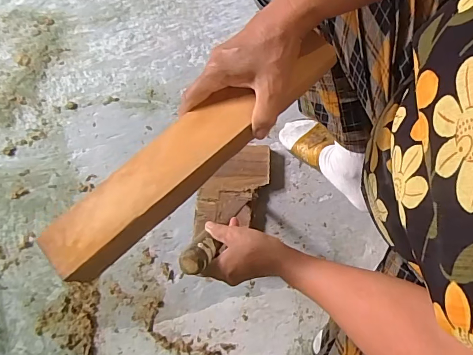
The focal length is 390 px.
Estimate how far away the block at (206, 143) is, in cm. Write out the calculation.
Edges: (53, 267), (324, 41)
Actual size ≈ 32.5 cm
Size in the image = sqrt((324 - 53)^2 + (267 - 41)^2) = 353 px
Depth = focal length * actual size / size in the image = 390 * 32.5 / 353 = 35.9 cm
